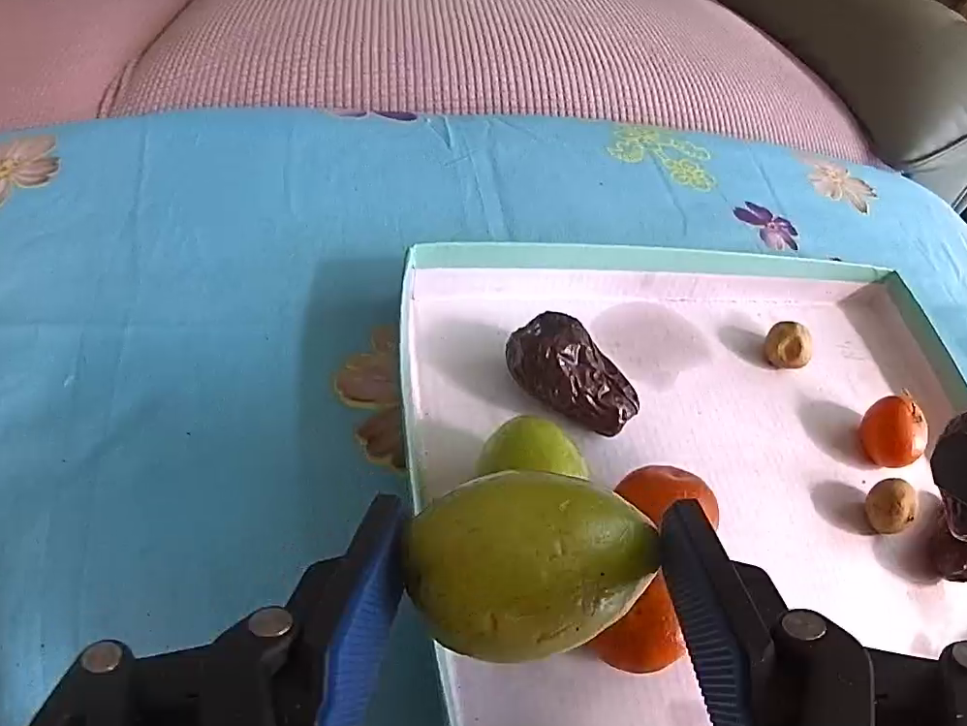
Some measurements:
[request] With +z pointing forward from the camera, does the green fruit at column 521, row 563 have the greater z coordinate compared with the dark date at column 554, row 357?
[reply] No.
[request] In a y-up frame laid over the photo, is the y component of the offset vector from the dark date toward the green fruit at column 521, row 563 negative or positive?
[reply] Negative.
[request] Of two statements, 'the orange at column 640, row 642 is left of the centre' and 'the orange at column 640, row 642 is right of the centre', which is false, the second or the first?
[reply] The first.
[request] Sliding a ruler held flat across the picture from its top edge downward, which of the orange at column 640, row 642 or the dark date does the ruler reach first?
[reply] The dark date.
